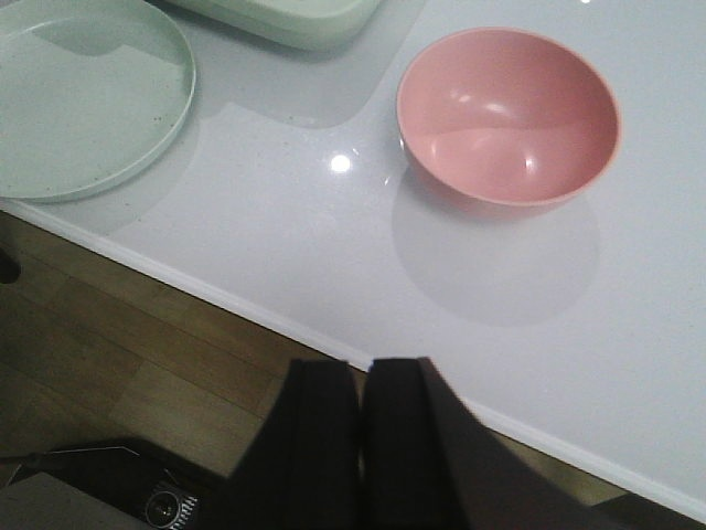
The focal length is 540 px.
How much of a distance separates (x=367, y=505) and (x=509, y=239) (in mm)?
311

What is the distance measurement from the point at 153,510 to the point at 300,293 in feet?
2.442

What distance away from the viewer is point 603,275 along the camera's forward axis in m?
0.352

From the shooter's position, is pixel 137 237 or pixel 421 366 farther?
pixel 137 237

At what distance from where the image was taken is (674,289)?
0.349 meters

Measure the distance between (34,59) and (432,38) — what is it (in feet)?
0.996

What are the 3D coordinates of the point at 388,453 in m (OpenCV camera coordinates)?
(0.006, 0.030, 0.081)

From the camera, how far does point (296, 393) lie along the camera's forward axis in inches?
3.66

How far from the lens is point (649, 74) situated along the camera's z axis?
42.5 centimetres

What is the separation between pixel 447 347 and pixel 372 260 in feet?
0.240

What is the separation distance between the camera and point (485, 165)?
372mm

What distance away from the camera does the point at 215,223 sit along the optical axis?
0.362 meters

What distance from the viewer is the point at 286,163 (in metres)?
0.383

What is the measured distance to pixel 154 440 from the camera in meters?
1.046

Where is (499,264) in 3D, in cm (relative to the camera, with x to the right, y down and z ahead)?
(9.8, 0.8, 35.5)

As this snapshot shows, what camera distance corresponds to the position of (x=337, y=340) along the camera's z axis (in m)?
0.332

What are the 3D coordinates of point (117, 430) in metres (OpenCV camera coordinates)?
(-0.446, 0.341, 1.053)

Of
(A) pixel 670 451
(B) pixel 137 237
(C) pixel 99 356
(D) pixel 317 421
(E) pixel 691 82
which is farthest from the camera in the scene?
(C) pixel 99 356

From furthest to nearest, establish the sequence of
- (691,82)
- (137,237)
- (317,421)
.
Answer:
(691,82) → (137,237) → (317,421)

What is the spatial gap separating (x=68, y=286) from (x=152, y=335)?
0.223m

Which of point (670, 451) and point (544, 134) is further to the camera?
point (544, 134)

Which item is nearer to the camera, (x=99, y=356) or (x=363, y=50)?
(x=363, y=50)

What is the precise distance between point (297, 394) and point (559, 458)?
265mm
